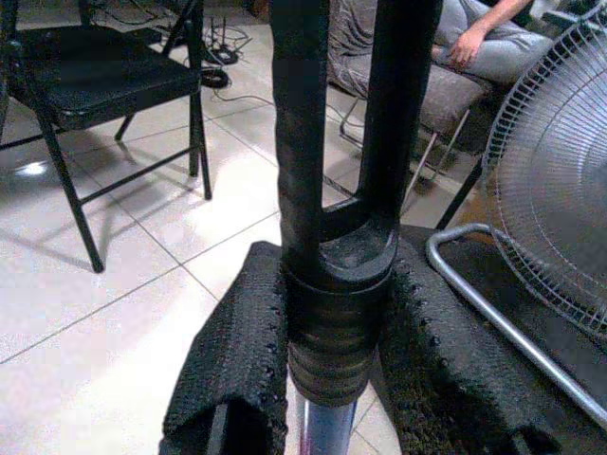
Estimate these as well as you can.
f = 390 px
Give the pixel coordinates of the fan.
[551, 218]
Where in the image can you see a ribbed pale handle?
Not found
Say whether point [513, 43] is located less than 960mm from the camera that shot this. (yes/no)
No
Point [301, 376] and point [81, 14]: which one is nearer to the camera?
point [301, 376]
